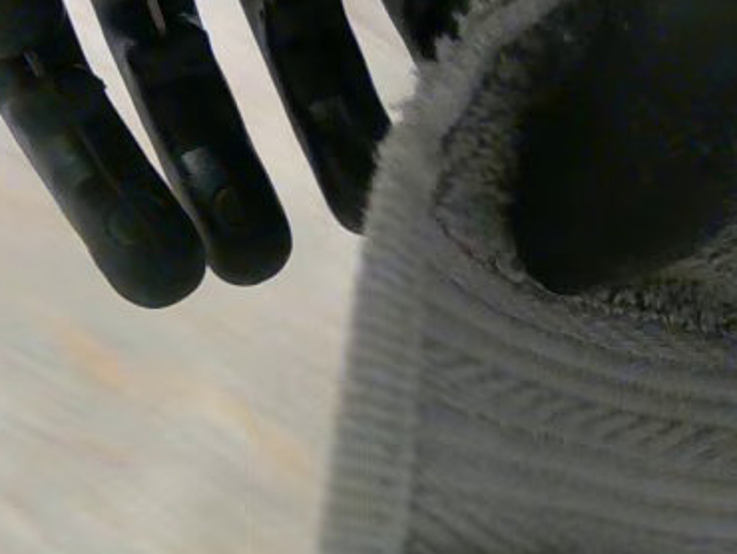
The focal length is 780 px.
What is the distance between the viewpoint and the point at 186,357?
581 millimetres

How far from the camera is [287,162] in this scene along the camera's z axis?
61.7cm

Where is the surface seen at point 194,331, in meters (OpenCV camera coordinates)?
(-0.130, 0.041, 0.586)

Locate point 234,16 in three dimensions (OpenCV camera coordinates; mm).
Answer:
(-112, -217, 657)

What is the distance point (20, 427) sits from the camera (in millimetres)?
580

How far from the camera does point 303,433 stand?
556 millimetres

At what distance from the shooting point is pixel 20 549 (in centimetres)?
55.7

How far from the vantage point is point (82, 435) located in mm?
573

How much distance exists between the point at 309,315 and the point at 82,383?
17.8 centimetres

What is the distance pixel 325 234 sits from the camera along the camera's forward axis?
23.48 inches

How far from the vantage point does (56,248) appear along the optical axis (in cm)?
61.5

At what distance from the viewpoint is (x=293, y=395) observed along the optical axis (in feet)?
1.850

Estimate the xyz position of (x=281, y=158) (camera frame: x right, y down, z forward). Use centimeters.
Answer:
(-6.8, -9.3, 61.8)
